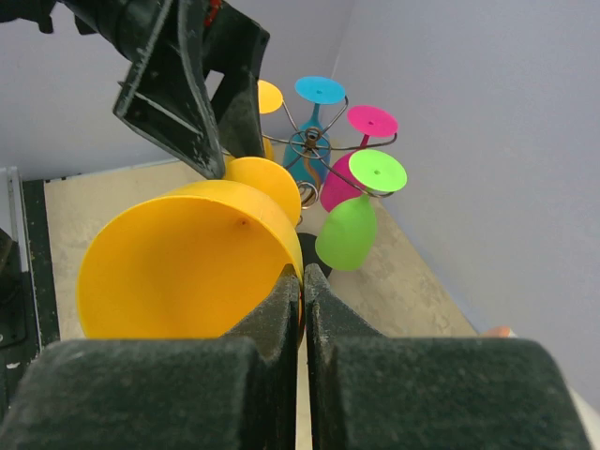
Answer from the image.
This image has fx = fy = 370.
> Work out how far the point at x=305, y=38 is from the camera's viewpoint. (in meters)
0.841m.
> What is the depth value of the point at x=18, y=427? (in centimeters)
3.0cm.
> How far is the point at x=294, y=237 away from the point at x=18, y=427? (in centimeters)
13.0cm.
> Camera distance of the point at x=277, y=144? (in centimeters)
95.9cm.
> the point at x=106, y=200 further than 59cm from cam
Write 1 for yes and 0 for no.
1
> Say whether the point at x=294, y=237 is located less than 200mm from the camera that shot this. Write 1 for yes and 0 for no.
1
